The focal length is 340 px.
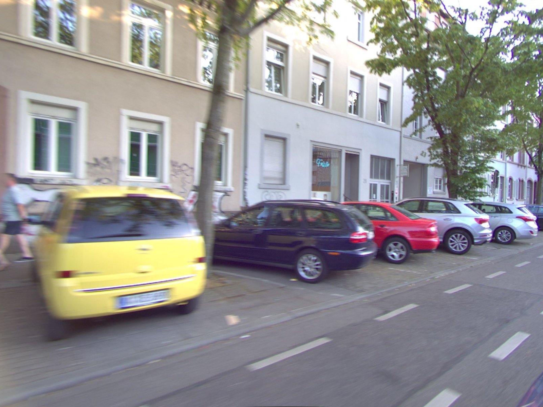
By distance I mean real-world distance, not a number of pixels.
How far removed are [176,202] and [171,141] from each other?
6506mm

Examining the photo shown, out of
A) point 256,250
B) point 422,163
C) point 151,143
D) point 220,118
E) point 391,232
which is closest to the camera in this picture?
point 220,118

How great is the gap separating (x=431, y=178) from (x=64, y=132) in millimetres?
19060

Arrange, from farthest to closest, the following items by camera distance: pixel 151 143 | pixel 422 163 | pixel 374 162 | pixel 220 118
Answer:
pixel 422 163
pixel 374 162
pixel 151 143
pixel 220 118

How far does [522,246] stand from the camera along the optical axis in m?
11.2

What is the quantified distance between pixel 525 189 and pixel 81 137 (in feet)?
123

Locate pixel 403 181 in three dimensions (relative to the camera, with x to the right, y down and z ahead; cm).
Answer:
(850, -137, 2123)

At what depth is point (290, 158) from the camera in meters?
13.2

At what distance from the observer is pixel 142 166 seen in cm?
1222

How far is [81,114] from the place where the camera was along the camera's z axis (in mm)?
8836

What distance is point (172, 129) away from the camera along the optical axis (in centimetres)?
1026

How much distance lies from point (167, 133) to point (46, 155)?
10.1 feet

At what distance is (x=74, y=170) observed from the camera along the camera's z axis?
8914mm

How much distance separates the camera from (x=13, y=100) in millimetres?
7984

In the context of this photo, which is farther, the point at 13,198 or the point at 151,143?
the point at 151,143

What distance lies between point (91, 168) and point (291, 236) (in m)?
5.91

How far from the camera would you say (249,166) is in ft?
39.3

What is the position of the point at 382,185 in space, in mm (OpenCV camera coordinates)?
(5867, -903, 17544)

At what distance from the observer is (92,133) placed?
8.98 metres

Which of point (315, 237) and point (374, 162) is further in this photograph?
point (374, 162)

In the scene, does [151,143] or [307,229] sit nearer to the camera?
[307,229]

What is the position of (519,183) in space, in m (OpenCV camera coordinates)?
(23.05, -1.82, 30.20)

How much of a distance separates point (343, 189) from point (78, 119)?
10383 millimetres
